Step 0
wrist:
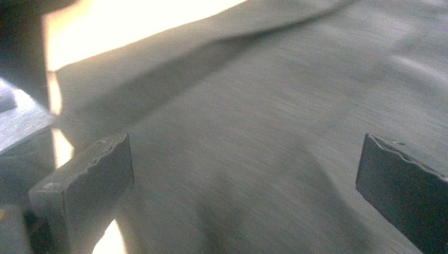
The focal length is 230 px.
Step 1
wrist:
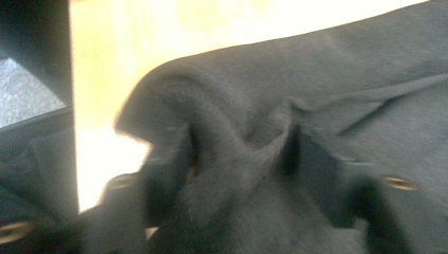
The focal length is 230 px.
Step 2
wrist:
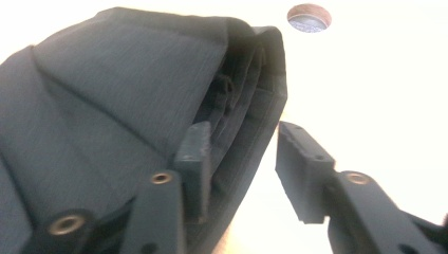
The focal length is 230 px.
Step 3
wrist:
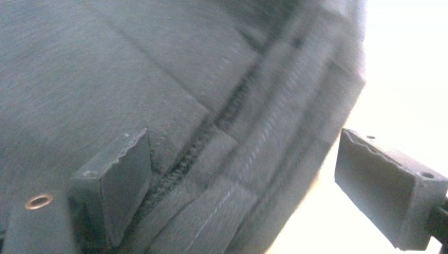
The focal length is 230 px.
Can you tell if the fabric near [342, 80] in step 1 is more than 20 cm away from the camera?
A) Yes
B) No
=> B
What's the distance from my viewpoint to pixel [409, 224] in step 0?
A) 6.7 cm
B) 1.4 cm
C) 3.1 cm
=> A
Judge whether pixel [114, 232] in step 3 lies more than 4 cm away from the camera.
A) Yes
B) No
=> A
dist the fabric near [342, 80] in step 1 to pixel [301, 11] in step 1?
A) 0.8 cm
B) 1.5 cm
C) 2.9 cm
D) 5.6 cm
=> D
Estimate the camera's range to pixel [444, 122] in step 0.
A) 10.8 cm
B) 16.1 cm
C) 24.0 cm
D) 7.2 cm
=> B
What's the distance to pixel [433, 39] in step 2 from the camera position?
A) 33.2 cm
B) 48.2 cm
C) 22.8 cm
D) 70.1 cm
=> C
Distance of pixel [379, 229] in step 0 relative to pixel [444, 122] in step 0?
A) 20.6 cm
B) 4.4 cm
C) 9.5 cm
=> C
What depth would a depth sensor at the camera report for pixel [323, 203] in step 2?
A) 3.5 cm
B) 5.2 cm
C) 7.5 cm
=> C
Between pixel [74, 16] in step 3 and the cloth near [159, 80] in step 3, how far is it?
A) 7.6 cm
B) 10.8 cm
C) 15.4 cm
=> A
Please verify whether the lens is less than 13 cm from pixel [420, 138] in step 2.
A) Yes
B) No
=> B
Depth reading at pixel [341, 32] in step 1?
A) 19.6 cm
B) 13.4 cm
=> B
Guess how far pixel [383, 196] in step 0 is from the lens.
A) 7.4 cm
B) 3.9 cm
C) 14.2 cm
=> A
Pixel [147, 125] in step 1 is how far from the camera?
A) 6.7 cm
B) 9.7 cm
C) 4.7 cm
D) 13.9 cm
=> B
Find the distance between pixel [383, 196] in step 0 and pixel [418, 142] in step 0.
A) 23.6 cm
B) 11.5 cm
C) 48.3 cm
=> B
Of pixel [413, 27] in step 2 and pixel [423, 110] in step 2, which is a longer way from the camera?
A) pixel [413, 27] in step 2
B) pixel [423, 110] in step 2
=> A
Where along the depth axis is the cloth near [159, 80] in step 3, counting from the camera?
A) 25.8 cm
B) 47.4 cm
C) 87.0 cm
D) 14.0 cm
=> D
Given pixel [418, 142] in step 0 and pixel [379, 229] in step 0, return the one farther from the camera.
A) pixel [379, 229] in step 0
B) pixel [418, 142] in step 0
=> B
